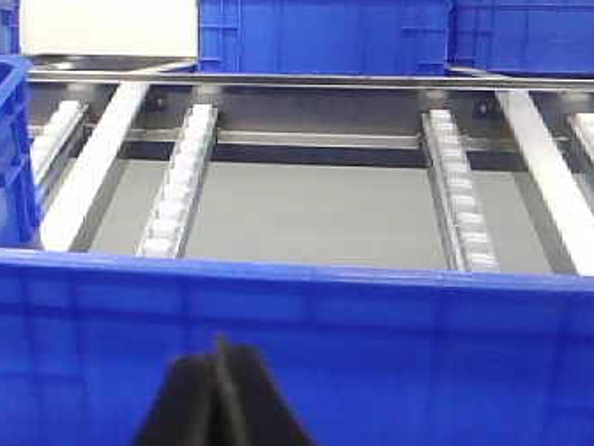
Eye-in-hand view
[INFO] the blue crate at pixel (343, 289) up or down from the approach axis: Down
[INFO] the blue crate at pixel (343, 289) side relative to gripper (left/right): Right
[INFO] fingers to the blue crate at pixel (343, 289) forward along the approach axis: 321 mm
